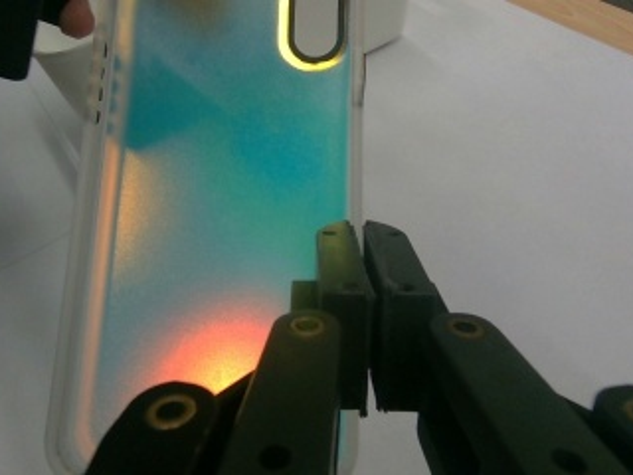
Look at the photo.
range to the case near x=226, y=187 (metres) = 0.107
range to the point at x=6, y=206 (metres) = 0.290
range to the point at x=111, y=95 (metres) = 0.106
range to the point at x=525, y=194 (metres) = 0.267
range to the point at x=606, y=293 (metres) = 0.226
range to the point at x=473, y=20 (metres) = 0.379
